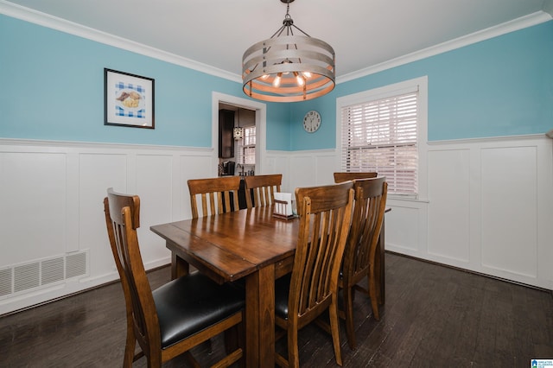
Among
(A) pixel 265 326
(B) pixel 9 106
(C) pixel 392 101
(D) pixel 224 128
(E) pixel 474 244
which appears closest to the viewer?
(A) pixel 265 326

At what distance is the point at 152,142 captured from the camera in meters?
2.85

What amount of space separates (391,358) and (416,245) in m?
1.91

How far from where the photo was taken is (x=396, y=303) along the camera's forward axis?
207cm

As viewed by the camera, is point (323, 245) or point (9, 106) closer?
point (323, 245)

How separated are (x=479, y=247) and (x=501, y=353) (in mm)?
1402

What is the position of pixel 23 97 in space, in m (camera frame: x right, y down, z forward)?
(-2.19, -0.75, 2.09)

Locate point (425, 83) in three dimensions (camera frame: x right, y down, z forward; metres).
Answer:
(1.80, -1.21, 2.92)

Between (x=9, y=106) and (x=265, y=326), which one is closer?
(x=265, y=326)

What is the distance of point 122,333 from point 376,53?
12.3ft

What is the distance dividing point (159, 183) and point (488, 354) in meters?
3.22

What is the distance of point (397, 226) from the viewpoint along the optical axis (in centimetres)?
322

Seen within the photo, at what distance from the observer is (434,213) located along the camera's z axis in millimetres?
2896

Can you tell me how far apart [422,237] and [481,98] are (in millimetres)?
1661

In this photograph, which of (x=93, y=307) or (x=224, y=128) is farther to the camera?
(x=224, y=128)

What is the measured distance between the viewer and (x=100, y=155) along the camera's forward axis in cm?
247

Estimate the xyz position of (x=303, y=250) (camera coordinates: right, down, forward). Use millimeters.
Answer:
(123, 300, 1099)

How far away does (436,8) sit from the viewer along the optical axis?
211 centimetres

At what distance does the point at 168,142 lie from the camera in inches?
117

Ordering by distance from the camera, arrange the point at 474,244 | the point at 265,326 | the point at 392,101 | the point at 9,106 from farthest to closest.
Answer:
the point at 392,101 > the point at 474,244 > the point at 9,106 > the point at 265,326

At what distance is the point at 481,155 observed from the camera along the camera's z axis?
8.43 ft

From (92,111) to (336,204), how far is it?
262 cm

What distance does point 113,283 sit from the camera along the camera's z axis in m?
2.50
